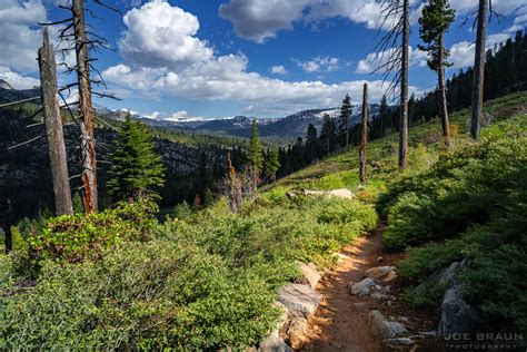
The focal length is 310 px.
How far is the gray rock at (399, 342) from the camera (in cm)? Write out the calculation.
Opposite edges: (383, 341), (414, 341)
Actual size ≈ 39.1 cm
Size in the image = 414 - 383 = 31 px
Depth = focal length × actual size / size in the image = 310 × 39.1 / 31 = 391.0 cm
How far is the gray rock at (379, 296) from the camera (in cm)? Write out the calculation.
Opposite edges: (370, 295), (386, 295)
Actual size ≈ 28.6 cm
Size in the image = 386 - 370 = 16 px
Depth = focal length × actual size / size in the image = 310 × 28.6 / 16 = 554.1 cm
